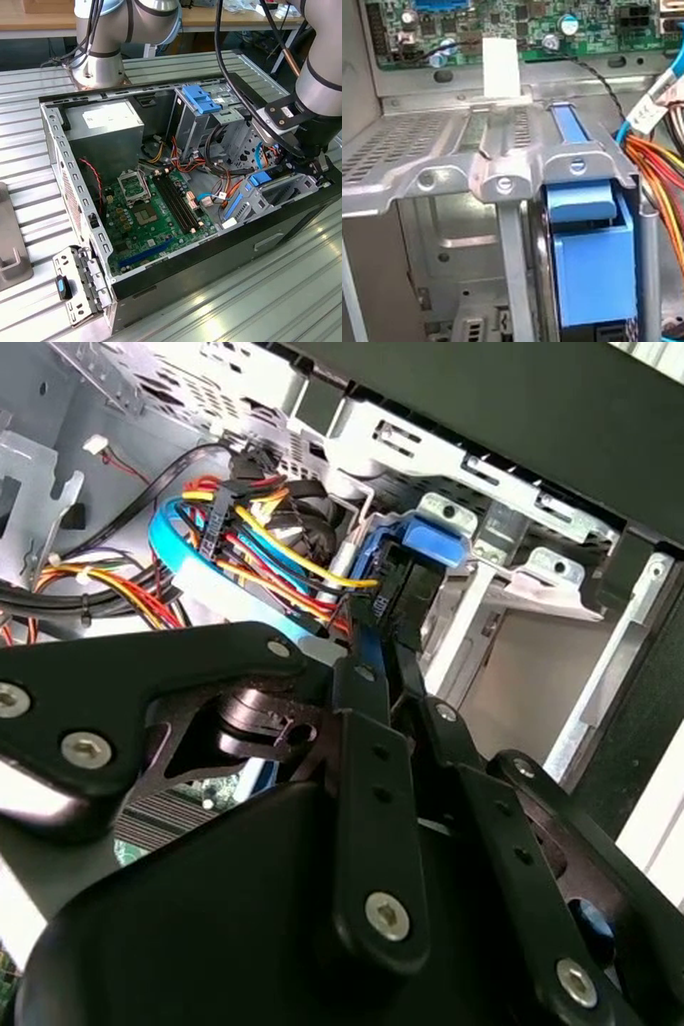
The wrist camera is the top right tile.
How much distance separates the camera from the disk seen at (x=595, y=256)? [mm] 146 mm
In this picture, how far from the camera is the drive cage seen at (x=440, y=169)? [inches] 5.5 in
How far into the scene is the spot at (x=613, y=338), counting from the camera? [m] 0.157 m
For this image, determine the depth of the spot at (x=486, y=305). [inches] 12.7 in
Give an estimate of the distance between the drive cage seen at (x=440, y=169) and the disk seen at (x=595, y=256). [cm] 4.6 cm
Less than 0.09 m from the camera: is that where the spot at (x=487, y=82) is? no
